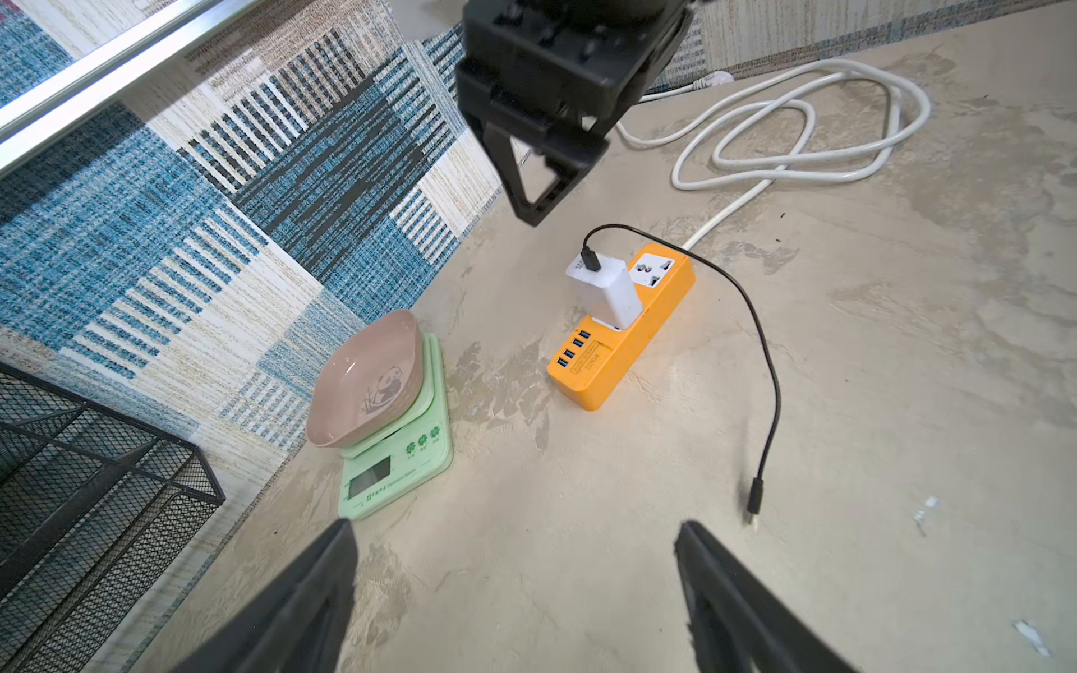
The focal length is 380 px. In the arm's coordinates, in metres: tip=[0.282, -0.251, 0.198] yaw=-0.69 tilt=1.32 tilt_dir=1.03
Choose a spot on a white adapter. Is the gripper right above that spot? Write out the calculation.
White adapter: at (607, 295)
Spot straight below the gripper: (687, 653)
Offset right in the picture ~ 0.017 m, after correcting for the viewing angle (in raw pixels, the point is left of the landing spot)
Offset up in the picture ~ 0.198 m
Picture right, in the arm's axes = (cos(yaw), sin(yaw)) = (cos(-0.69), sin(-0.69)) = (0.771, -0.637)
Picture up, in the arm's axes = (-sin(yaw), cos(yaw)) = (0.637, 0.771)
Move = offset right * picture right + offset up * picture up = 0.017 * (0.771, -0.637) + 0.198 * (0.637, 0.771) = (0.139, 0.142) m
Goal = tip + move = (0.282, -0.251) + (0.139, 0.142) = (0.421, -0.109) m
Distance to move = sqrt(0.139**2 + 0.142**2) = 0.199 m
Lined up (within 0.02 m)? 0.199 >= 0.02, so no
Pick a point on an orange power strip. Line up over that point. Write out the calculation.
Orange power strip: at (600, 351)
Spot straight below the gripper: (687, 653)
Offset right in the picture ~ -0.005 m
Offset up in the picture ~ 0.181 m
Picture right, in the arm's axes = (cos(yaw), sin(yaw)) = (cos(-0.69), sin(-0.69)) = (0.771, -0.637)
Picture up, in the arm's axes = (-sin(yaw), cos(yaw)) = (0.637, 0.771)
Move = offset right * picture right + offset up * picture up = -0.005 * (0.771, -0.637) + 0.181 * (0.637, 0.771) = (0.111, 0.143) m
Goal = tip + move = (0.282, -0.251) + (0.111, 0.143) = (0.393, -0.108) m
Distance to move = sqrt(0.111**2 + 0.143**2) = 0.181 m
Lined up before the move (within 0.02 m)? 0.181 >= 0.02, so no
